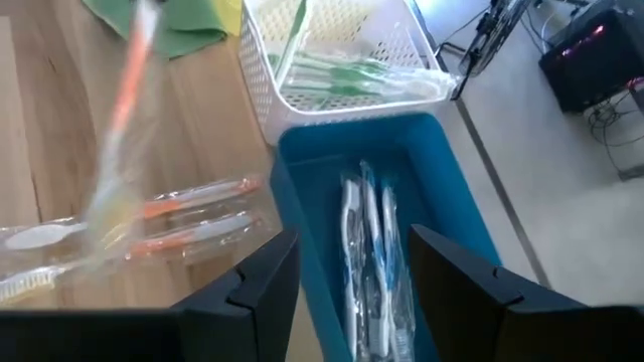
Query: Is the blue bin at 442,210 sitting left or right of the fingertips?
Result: Right.
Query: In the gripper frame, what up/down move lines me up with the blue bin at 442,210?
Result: Down 4 inches.
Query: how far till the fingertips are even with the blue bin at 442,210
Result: 9 inches.
